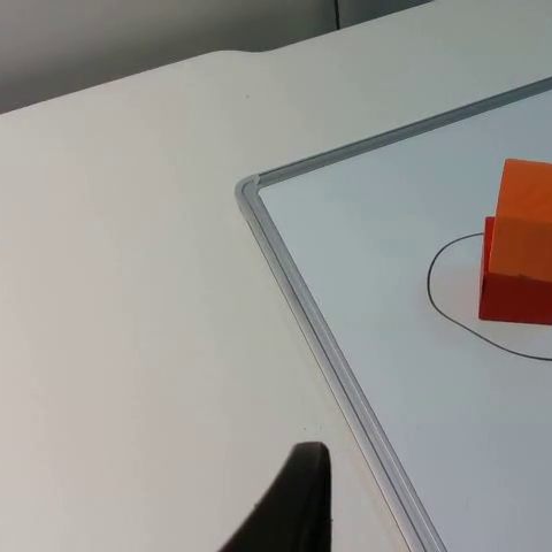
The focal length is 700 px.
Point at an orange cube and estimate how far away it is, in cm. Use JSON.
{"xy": [543, 196], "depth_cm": 40.2}
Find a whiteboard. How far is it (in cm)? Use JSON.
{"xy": [497, 449], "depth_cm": 41.2}
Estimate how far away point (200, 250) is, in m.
0.54
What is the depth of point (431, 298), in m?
0.49
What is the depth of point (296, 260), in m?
0.52
